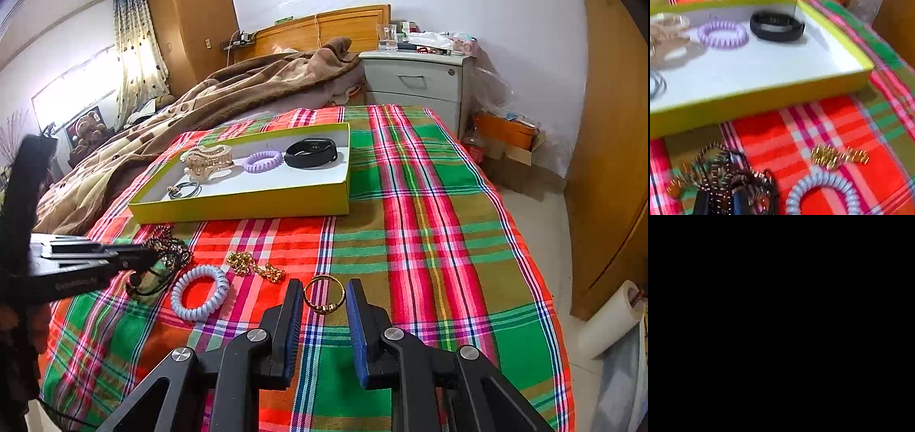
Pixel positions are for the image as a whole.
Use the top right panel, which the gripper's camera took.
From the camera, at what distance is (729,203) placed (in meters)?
0.11

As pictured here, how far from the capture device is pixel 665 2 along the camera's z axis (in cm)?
26.8

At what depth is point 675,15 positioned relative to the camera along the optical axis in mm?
200

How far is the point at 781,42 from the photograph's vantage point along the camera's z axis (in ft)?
0.85

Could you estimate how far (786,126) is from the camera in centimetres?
18.8

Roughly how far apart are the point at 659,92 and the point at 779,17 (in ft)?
0.58

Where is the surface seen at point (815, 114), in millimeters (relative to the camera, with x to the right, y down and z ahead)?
(29, 6, 206)

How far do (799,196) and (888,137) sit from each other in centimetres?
12.3

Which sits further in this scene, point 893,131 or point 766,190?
point 893,131

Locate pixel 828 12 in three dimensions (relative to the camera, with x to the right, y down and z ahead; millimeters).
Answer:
(83, -157, 365)

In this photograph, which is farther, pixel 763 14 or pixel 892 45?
pixel 892 45

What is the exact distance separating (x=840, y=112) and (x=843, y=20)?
21.1cm

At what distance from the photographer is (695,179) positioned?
13.4 centimetres

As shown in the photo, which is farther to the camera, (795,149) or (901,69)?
(901,69)

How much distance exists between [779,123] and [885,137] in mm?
111

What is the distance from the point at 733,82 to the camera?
0.20 meters

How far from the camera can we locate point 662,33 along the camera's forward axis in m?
0.18
